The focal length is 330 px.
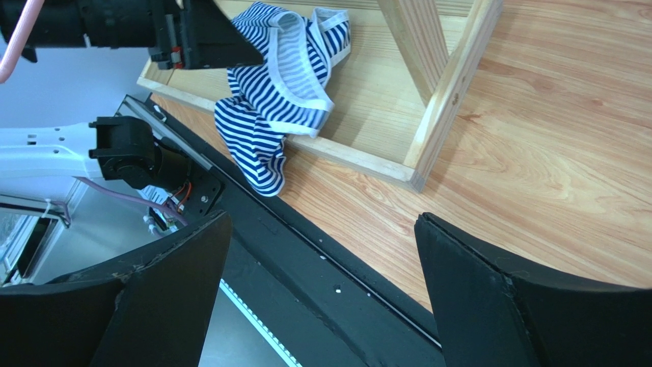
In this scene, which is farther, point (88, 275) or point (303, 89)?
point (303, 89)

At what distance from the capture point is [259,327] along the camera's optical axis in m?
0.422

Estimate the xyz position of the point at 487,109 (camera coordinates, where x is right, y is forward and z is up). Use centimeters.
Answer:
(18.2, 35.8, 7.9)

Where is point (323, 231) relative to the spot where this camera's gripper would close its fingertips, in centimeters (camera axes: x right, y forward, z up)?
(0.3, 26.9, -4.5)

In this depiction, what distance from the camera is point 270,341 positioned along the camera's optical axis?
40.9 centimetres

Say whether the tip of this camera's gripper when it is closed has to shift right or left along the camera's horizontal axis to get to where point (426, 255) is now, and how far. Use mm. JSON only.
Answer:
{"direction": "right", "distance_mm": 43}

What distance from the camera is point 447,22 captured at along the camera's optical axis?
15.80 inches

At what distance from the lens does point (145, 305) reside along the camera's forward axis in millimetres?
82

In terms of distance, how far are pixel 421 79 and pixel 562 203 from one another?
0.578 feet

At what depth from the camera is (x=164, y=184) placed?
0.517 metres

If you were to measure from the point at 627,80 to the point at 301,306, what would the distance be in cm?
40.9

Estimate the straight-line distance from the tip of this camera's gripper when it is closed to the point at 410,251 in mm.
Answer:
240

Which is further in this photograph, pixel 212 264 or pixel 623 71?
pixel 623 71

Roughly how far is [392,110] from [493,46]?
0.132 m

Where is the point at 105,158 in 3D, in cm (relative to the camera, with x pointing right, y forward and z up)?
(-28.0, 42.2, 3.0)

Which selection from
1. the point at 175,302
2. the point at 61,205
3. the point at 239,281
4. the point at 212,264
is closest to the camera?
the point at 175,302

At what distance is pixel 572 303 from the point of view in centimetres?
5.4

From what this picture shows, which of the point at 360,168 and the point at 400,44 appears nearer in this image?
the point at 400,44

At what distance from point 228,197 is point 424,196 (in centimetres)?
29.4

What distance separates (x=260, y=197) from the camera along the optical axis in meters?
0.484

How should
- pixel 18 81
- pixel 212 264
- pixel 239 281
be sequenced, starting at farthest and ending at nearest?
pixel 18 81 → pixel 239 281 → pixel 212 264

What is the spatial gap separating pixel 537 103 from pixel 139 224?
24.90 inches

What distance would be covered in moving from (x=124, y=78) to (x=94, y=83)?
59mm

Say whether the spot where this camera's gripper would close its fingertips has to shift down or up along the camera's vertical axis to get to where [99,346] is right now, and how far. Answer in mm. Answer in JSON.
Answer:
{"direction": "down", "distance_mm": 16}

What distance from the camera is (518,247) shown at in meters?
0.313

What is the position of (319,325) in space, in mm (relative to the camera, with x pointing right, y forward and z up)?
(-2, 385, -169)

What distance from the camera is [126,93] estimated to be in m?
0.733
